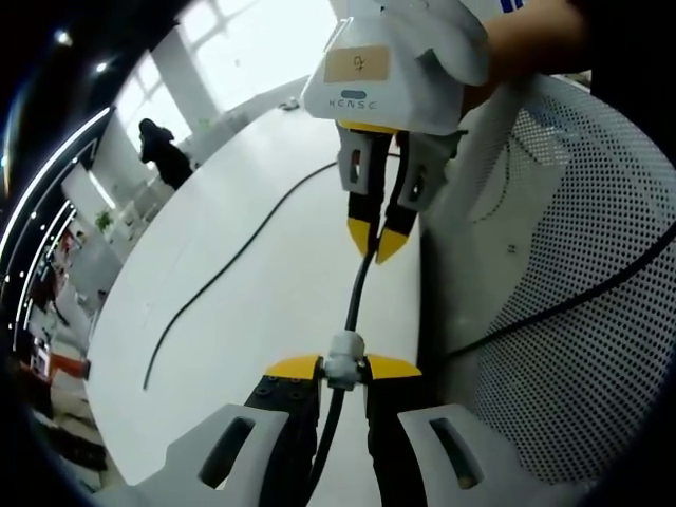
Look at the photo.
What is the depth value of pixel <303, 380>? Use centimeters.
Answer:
8.4 cm
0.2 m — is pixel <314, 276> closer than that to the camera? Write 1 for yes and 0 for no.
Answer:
0
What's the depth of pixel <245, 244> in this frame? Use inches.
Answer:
15.5 in
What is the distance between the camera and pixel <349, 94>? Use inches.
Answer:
2.7 in
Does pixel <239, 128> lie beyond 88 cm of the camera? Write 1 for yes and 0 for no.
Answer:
1
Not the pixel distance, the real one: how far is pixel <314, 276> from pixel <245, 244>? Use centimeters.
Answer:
17.6 cm
